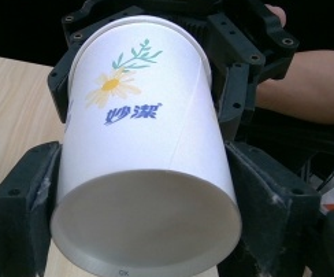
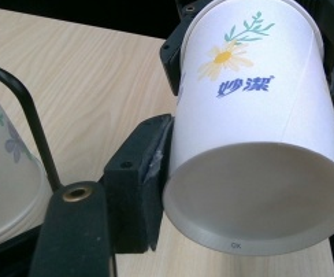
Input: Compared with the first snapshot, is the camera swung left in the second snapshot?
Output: yes
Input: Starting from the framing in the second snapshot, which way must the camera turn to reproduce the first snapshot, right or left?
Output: right
